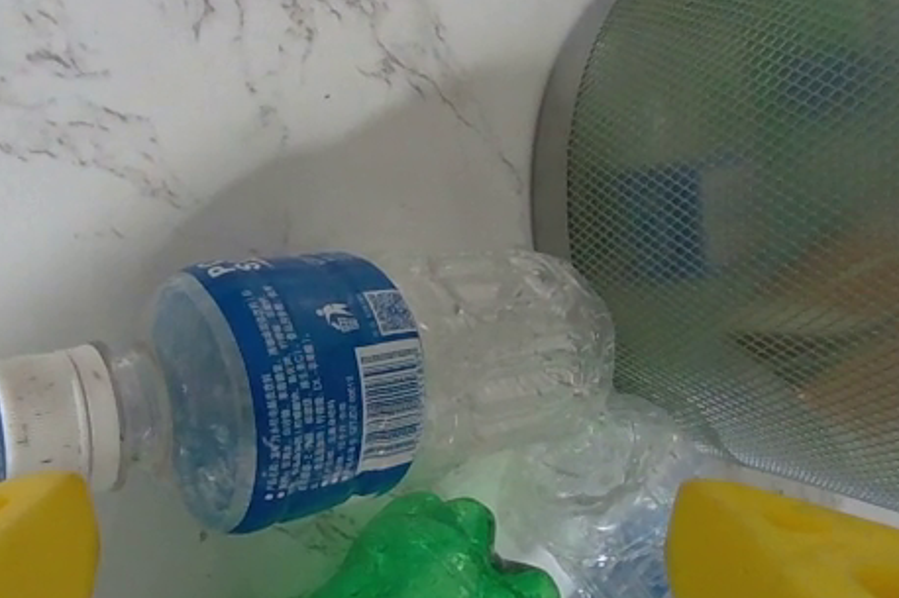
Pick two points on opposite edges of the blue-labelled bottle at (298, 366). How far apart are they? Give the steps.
True size ≈ 5.8 cm
Edge pixels: (290, 257), (310, 514)
Size in pixels = sqrt((310 - 290)^2 + (514 - 257)^2) = 258 px
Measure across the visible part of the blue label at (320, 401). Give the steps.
True size ≈ 5.7 cm
Edge pixels: (295, 257), (339, 502)
Size in pixels = sqrt((339 - 295)^2 + (502 - 257)^2) = 249 px
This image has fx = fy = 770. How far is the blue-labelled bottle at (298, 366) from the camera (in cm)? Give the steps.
Distance from the camera = focal length * true size / size in pixels = 770 * 5.8 / 258 = 17.3 cm
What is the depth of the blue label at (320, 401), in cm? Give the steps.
Distance from the camera = focal length * true size / size in pixels = 770 * 5.7 / 249 = 17.6 cm
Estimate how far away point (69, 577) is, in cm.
8.9
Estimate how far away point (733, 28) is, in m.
0.228
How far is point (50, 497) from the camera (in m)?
0.084
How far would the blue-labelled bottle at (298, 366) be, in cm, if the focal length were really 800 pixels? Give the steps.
Distance from the camera = focal length * true size / size in pixels = 800 * 5.8 / 258 = 18.0 cm
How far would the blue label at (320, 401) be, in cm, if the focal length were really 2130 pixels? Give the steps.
Distance from the camera = focal length * true size / size in pixels = 2130 * 5.7 / 249 = 48.8 cm
